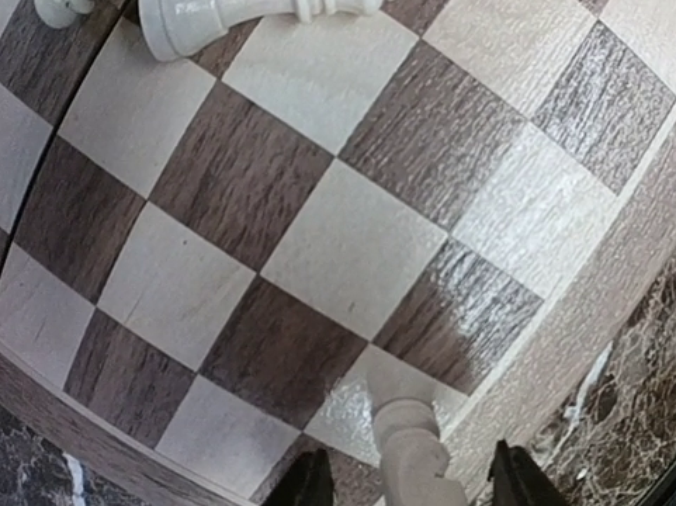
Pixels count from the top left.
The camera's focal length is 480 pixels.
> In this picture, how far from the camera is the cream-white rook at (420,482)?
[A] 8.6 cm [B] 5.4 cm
[A]
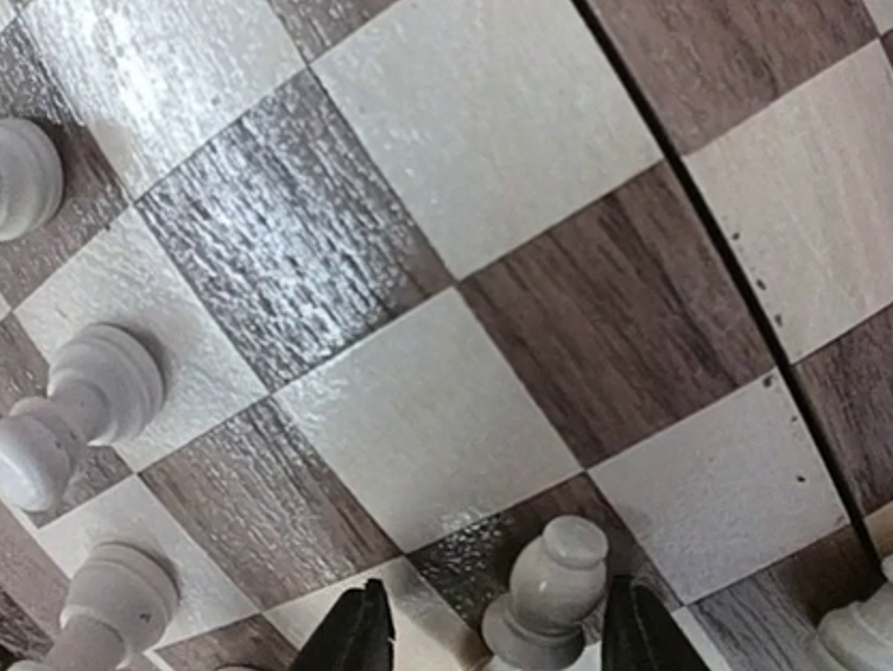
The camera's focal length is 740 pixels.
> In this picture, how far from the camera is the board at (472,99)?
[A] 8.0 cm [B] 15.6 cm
[A]
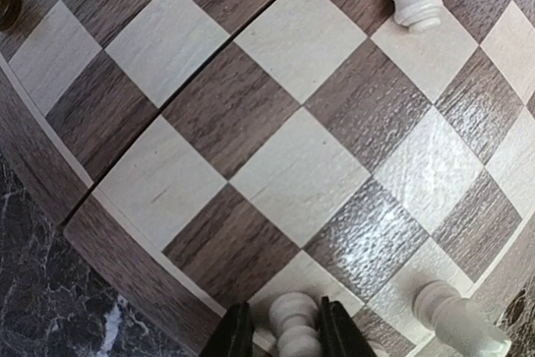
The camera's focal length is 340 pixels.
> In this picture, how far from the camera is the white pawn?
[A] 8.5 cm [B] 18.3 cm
[A]
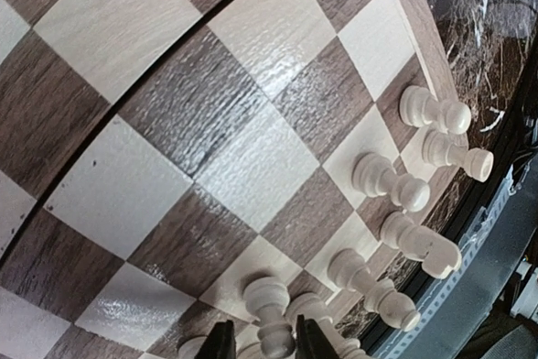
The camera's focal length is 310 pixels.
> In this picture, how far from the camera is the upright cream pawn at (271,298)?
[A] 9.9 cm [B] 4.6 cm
[A]
